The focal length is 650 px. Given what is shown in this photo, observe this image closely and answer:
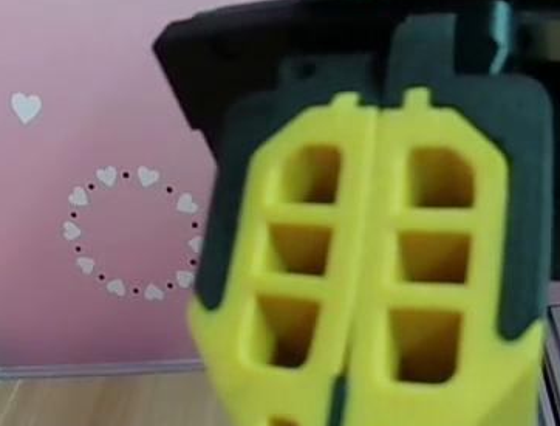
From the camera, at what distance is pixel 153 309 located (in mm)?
764

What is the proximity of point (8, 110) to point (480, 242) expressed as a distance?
67.5 cm

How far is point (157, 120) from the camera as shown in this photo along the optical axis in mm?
658

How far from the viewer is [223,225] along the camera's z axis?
0.102m

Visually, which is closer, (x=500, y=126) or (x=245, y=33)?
(x=500, y=126)

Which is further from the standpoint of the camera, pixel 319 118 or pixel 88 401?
pixel 88 401

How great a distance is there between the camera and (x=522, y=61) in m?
0.111

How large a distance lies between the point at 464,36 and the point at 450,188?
2.7 centimetres

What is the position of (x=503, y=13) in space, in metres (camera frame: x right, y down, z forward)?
(0.039, -0.036, 0.104)

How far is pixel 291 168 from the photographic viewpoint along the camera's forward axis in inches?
4.03

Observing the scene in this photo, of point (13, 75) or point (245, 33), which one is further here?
point (13, 75)

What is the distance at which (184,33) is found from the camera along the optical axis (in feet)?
0.414

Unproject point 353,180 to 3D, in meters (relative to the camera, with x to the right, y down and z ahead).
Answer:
(0.011, -0.005, 0.096)

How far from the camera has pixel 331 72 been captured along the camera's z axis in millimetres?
110

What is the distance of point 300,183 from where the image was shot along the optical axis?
104 mm

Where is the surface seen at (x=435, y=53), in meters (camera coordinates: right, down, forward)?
(0.025, -0.026, 0.100)

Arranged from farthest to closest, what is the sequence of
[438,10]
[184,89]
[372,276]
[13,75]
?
1. [13,75]
2. [184,89]
3. [438,10]
4. [372,276]

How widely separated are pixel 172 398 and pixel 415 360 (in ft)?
1.971

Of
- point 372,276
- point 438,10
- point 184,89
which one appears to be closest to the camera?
point 372,276

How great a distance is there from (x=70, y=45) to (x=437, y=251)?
613 mm

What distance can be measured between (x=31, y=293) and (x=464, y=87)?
768 mm

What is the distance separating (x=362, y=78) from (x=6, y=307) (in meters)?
0.788

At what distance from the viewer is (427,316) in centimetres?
8.6
